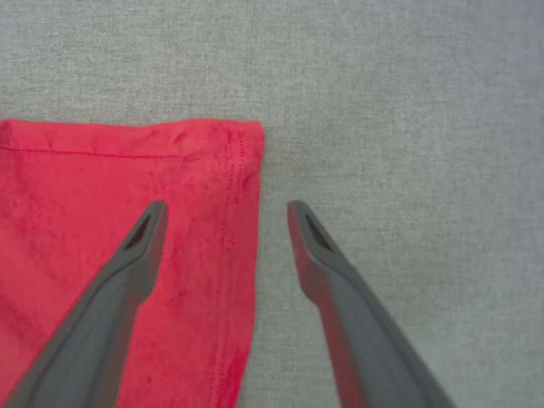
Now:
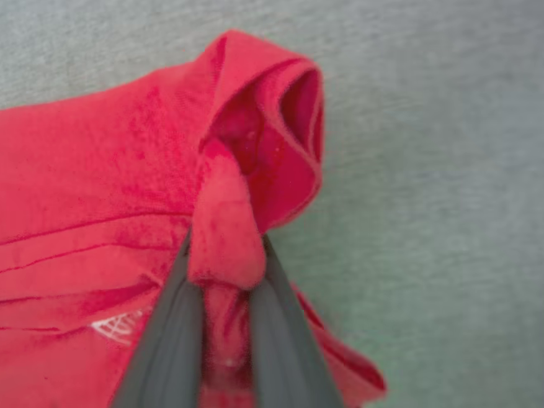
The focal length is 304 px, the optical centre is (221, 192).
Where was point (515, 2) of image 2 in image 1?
[505, 321]
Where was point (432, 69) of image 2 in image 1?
[448, 351]
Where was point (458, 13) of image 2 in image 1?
[472, 321]
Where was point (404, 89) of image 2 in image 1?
[429, 359]
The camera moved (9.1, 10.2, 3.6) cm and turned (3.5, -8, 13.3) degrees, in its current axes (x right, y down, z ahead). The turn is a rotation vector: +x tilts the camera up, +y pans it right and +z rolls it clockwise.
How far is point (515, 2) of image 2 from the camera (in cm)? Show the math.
Match in image 1: (505, 321)
Lens distortion: too large to triangulate
Depth ≈ 9.4 cm
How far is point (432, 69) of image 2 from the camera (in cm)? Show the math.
Match in image 1: (448, 351)
Lens distortion: too large to triangulate
Depth ≈ 9.7 cm
